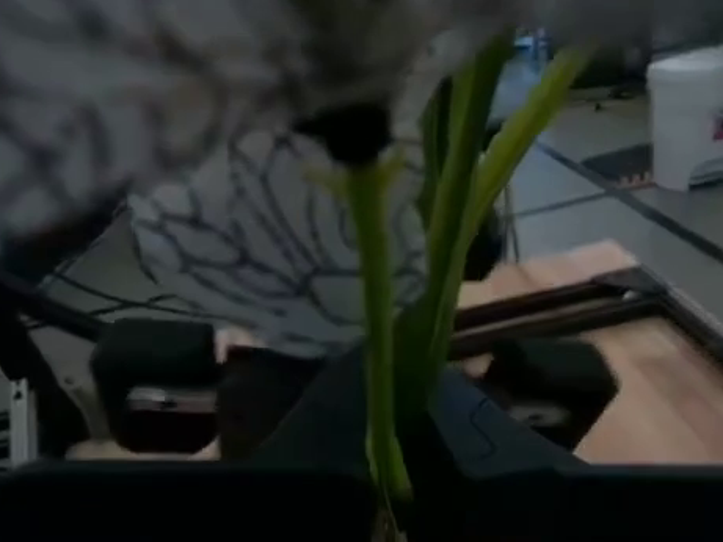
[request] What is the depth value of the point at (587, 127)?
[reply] About 377.4 cm
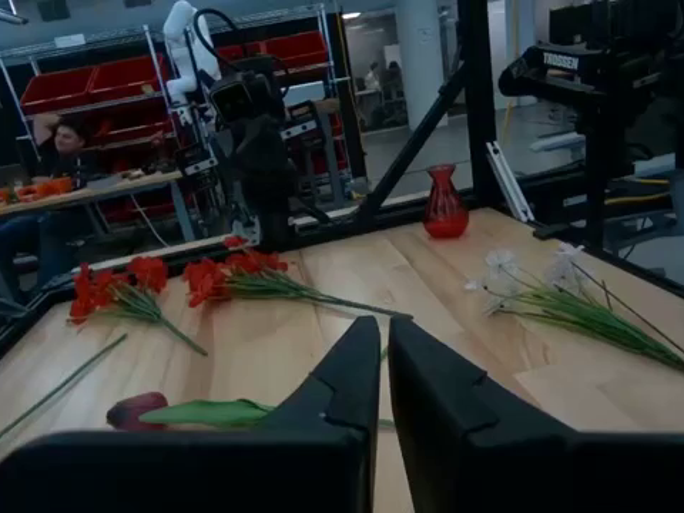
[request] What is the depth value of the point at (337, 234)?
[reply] About 76.5 cm
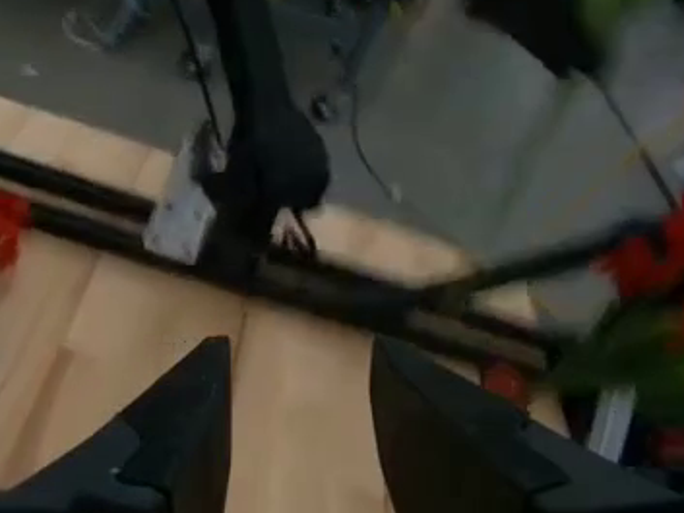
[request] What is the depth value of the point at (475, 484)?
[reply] About 7.1 cm
